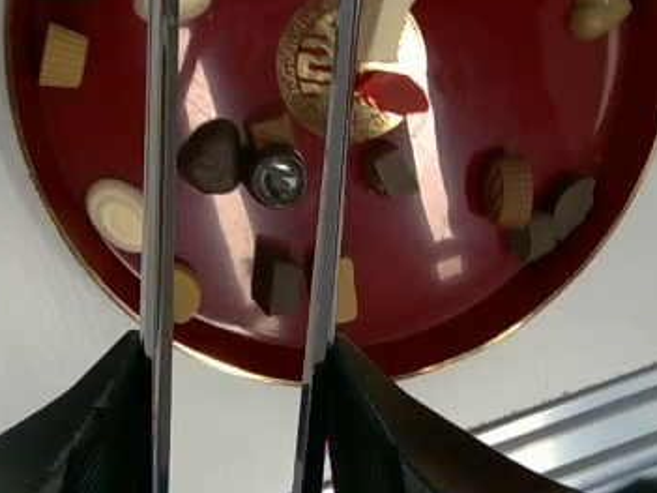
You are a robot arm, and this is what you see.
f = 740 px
How far does the camera sit from the point at (545, 104)? Report lengths in centimetres.
Answer: about 37.4 centimeters
Is the gap between the camera and the point at (412, 385) smaller than 90 centimeters? Write 1 for yes and 0 for no.
Answer: 1
Need depth of the point at (620, 239) from the camera. Report lengths in centimetres.
Answer: about 41.0 centimeters
I'm trying to tell which is farther from the camera, the point at (100, 160) or the point at (592, 62).
Answer: the point at (592, 62)
